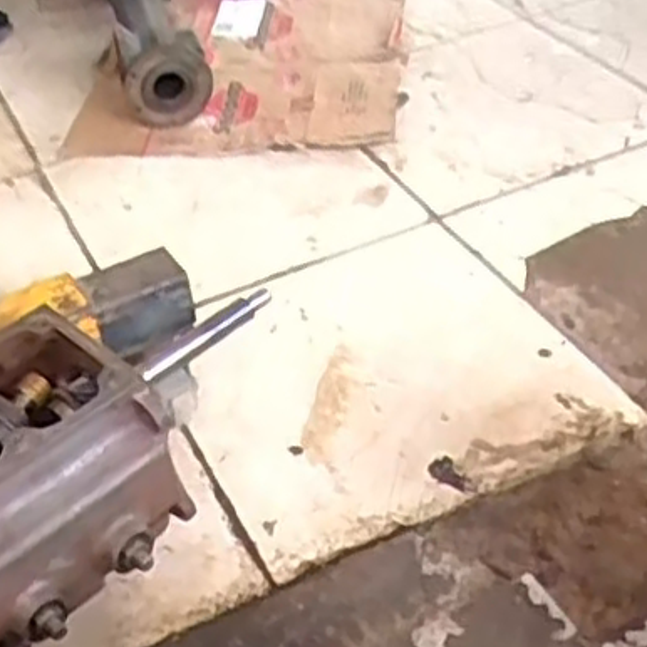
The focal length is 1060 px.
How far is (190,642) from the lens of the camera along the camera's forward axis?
83.4 cm

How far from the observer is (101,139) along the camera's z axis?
146.7cm

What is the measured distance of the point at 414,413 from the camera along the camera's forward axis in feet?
3.42

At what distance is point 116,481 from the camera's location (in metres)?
0.80

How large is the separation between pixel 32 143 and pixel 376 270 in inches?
24.10

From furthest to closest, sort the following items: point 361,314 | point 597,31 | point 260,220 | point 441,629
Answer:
point 597,31, point 260,220, point 361,314, point 441,629

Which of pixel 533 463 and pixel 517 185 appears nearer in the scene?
pixel 533 463

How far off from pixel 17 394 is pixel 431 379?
1.398 ft

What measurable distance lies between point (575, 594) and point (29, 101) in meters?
1.15

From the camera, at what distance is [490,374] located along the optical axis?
1.09 m

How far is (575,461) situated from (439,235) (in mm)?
376

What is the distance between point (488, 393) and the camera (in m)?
1.07

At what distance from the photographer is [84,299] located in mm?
960

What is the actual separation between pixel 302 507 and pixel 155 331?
21.3 centimetres

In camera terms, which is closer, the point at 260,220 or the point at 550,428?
the point at 550,428

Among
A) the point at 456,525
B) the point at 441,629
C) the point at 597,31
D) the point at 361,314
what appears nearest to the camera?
the point at 441,629

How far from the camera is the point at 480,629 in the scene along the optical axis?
84.8 cm

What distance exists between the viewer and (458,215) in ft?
4.27

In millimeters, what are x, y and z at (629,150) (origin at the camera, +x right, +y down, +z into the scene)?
(392, -223, 1396)

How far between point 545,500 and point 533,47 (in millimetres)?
855

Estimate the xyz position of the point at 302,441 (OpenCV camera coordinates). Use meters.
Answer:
(-0.021, 0.115, 1.033)

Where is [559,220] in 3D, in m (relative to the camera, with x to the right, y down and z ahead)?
(0.280, -0.123, 1.289)
